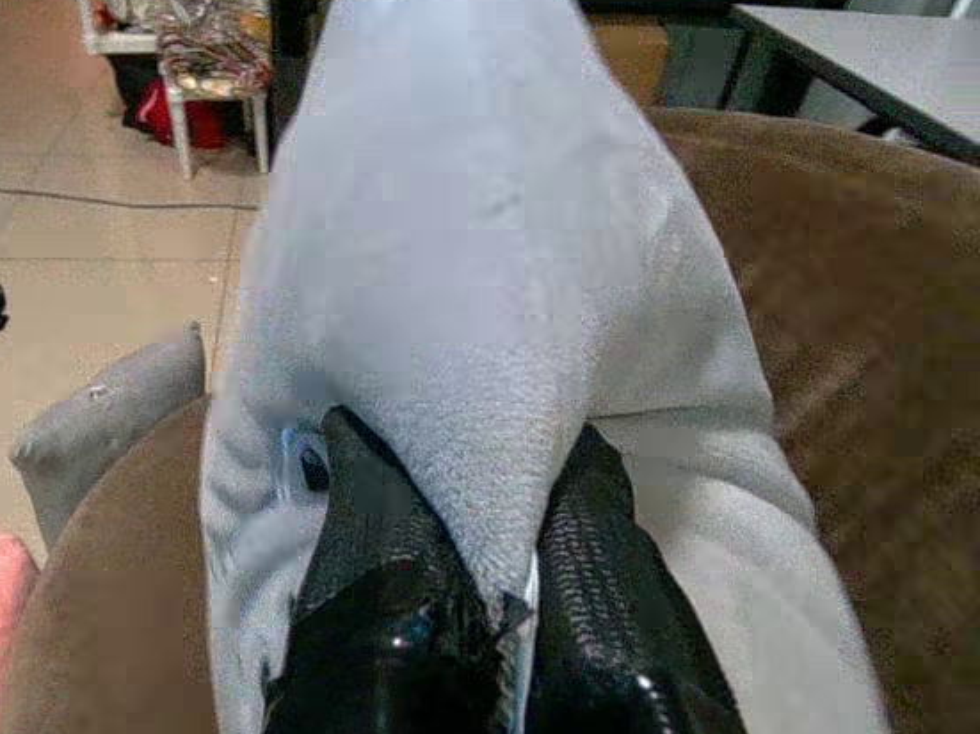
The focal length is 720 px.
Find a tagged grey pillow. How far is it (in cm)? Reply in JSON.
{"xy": [61, 455], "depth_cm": 71.1}
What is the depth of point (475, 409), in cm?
6.6
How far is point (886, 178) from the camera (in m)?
0.49
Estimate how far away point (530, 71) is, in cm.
11.4
